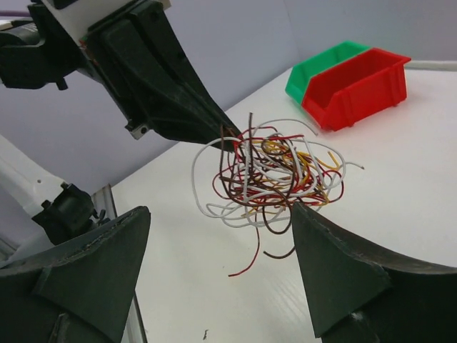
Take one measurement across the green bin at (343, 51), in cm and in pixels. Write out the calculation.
Actual size: about 18.4 cm
Opposite edges: (288, 93), (351, 41)
Size in pixels = sqrt((351 - 288)^2 + (93 - 41)^2) = 82 px
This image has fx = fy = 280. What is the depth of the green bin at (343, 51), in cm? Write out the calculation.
Depth = focal length * actual size / size in pixels = 280 * 18.4 / 82 = 62.8 cm
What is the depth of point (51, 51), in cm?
27.2
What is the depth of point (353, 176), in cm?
43.3
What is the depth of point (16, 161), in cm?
44.6
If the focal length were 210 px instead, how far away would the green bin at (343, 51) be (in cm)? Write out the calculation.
Depth = focal length * actual size / size in pixels = 210 * 18.4 / 82 = 47.1 cm
